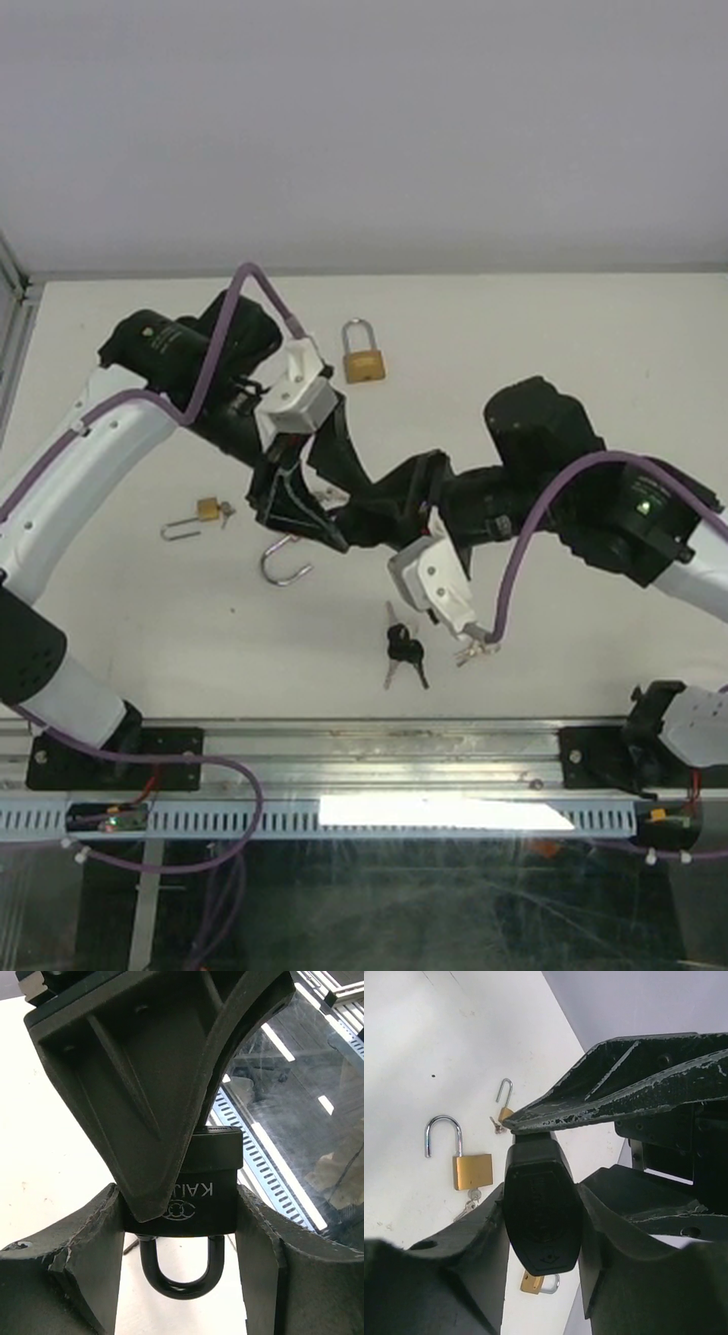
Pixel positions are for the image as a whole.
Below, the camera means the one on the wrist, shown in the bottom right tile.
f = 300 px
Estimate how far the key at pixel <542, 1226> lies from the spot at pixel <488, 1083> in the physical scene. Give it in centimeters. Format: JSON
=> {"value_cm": 41.4}
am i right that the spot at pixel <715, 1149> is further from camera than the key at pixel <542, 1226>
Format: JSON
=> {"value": true}
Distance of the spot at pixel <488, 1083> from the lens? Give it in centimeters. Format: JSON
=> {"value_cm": 49.4}
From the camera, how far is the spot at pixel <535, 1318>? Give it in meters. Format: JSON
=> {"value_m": 0.592}
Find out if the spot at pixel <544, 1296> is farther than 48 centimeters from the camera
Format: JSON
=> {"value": true}
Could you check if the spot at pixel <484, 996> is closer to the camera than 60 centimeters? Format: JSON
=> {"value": true}
